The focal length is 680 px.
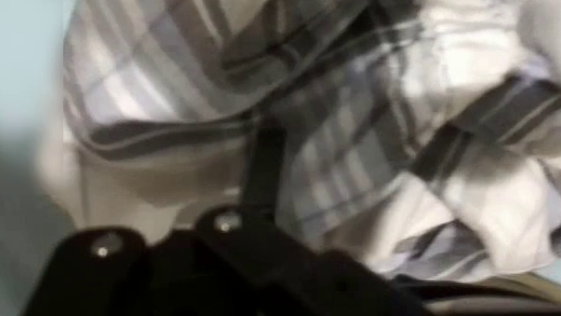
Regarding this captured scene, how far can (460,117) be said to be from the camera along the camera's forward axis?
0.232 meters

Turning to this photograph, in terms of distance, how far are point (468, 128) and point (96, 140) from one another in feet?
0.406

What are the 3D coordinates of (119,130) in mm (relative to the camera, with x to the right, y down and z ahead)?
(-41, -7, 182)

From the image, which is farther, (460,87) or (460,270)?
(460,270)

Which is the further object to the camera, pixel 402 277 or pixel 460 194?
pixel 402 277

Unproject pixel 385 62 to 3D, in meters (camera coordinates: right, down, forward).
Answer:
(0.032, -0.029, 0.202)

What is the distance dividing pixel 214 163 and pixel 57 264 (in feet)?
0.309

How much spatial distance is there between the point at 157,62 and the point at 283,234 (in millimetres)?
78

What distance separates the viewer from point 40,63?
1.065ft

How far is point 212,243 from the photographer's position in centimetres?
11.4

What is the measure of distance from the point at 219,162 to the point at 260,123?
1.7cm

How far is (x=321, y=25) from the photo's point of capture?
190 millimetres

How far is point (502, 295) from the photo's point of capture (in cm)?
33.4

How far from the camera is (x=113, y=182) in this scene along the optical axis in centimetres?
20.6

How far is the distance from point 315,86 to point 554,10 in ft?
0.321

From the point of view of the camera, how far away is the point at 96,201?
214 millimetres

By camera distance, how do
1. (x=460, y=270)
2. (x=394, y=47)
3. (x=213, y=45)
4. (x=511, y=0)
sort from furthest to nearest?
(x=460, y=270), (x=511, y=0), (x=394, y=47), (x=213, y=45)

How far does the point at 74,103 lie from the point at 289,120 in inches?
2.33

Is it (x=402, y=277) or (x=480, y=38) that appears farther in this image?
(x=402, y=277)

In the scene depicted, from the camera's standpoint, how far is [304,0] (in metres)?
0.182

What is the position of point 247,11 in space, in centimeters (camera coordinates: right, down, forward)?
(-0.8, -3.7, 17.3)

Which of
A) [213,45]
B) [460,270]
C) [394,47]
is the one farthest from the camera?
[460,270]

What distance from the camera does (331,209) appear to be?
20.7cm
